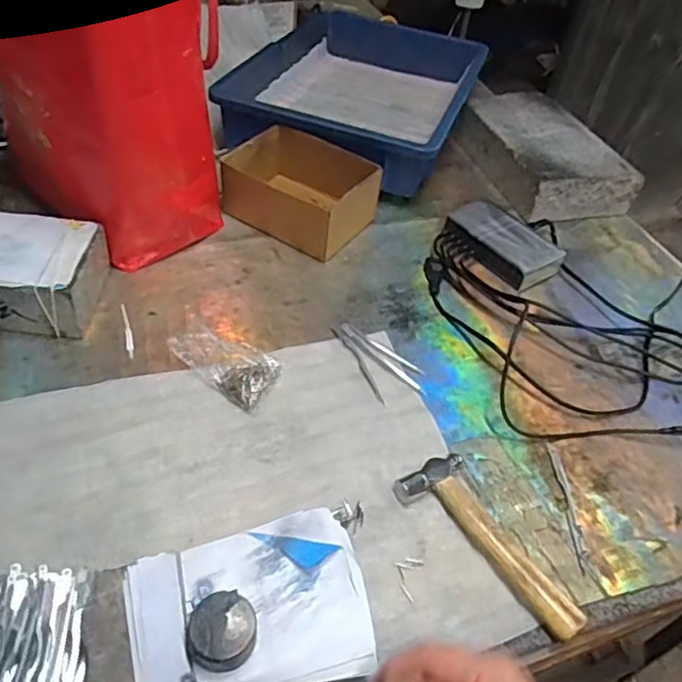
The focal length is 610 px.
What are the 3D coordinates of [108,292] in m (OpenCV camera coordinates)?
(-0.231, -0.049, 0.605)

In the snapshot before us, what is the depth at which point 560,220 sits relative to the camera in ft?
2.523

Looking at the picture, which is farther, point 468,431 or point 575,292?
point 575,292

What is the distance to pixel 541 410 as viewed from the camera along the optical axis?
55.4 cm

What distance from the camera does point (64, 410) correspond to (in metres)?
0.502

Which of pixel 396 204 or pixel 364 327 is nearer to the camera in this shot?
pixel 364 327

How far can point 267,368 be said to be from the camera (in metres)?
0.545

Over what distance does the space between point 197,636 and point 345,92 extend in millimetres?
791

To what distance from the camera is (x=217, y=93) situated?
70.6 centimetres

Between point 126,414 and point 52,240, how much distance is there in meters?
0.179

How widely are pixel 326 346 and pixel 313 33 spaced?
60.9cm

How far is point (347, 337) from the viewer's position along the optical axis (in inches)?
23.24

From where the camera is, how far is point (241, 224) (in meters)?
0.691

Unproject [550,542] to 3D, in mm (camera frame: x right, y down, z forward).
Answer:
(161, 154, 469)

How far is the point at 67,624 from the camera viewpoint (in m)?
0.384

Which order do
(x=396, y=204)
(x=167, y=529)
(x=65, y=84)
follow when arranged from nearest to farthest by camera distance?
(x=167, y=529) → (x=65, y=84) → (x=396, y=204)

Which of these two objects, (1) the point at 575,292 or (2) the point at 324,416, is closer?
(2) the point at 324,416

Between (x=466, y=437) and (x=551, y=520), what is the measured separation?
0.095 metres

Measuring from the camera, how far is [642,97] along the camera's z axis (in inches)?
56.92

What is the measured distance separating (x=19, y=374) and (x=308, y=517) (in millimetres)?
291

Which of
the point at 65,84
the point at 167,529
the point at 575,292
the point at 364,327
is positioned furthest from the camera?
the point at 575,292

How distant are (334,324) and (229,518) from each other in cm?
22.5

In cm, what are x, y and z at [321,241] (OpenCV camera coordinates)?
(-2.1, -10.7, 65.1)
